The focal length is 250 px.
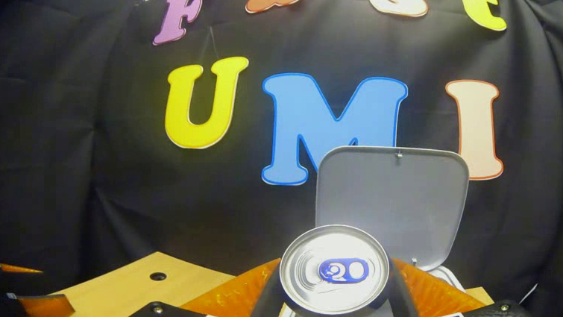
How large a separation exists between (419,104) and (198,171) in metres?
0.613

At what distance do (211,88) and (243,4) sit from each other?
0.347 meters

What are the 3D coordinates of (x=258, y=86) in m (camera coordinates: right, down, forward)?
(-0.067, -0.209, 0.596)

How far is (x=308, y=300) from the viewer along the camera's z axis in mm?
104

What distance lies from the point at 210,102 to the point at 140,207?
475mm

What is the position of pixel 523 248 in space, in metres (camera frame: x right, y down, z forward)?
(0.690, 0.312, 0.370)

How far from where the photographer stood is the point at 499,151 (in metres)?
0.426

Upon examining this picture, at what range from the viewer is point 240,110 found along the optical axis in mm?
607

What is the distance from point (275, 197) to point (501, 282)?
770 mm

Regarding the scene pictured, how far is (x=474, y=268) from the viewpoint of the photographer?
43.7cm

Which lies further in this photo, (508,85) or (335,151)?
(508,85)

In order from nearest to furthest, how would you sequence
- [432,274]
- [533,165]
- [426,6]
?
[432,274] < [533,165] < [426,6]

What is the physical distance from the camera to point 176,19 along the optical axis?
68.5cm

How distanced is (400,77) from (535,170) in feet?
1.671

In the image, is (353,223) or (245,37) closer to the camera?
(353,223)

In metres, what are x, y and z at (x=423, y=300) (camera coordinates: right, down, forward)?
(0.059, 0.074, 0.074)

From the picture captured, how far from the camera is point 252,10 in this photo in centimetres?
61.4

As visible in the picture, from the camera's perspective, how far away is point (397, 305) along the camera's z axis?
0.280 feet

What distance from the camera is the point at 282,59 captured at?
58.2 cm

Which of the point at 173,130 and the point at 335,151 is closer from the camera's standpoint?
the point at 335,151

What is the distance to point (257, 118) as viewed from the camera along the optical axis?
1.952ft

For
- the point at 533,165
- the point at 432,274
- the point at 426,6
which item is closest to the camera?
the point at 432,274

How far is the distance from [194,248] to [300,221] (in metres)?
0.367
